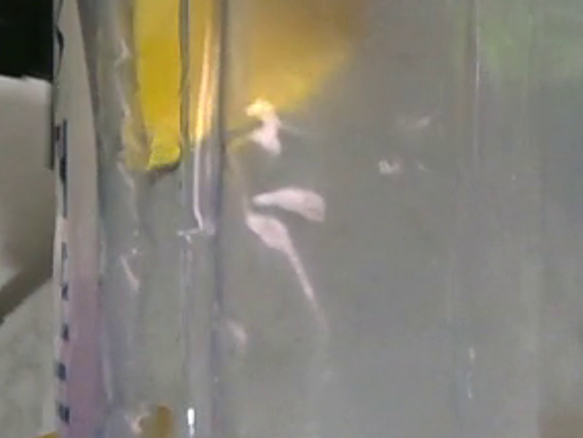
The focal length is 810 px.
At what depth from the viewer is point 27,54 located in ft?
0.562

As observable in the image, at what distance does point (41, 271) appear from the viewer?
768 mm

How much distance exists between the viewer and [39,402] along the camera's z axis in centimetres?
59.9

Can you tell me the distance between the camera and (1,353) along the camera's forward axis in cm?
66.1

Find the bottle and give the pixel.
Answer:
(395,179)

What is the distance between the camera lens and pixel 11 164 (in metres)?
0.711
